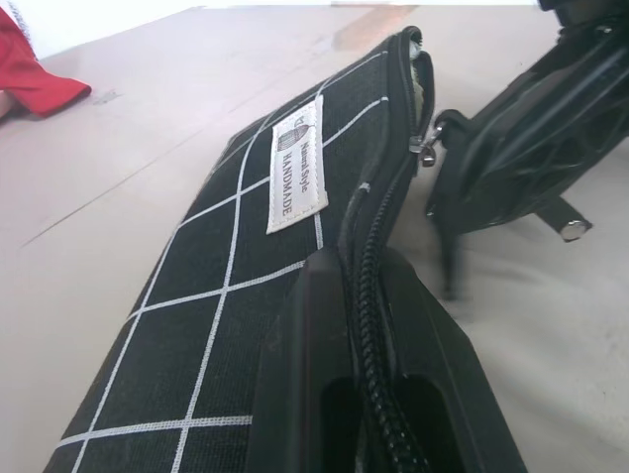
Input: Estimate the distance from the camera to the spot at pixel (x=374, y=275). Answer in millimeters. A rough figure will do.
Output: 73
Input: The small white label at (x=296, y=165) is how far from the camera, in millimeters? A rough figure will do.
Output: 142
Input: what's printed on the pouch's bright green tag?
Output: The tag is off-white, not green, and it reads "Natural Style HANDMADE".
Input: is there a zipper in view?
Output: yes, there is
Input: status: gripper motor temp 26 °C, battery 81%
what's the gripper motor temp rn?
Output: 26 °C
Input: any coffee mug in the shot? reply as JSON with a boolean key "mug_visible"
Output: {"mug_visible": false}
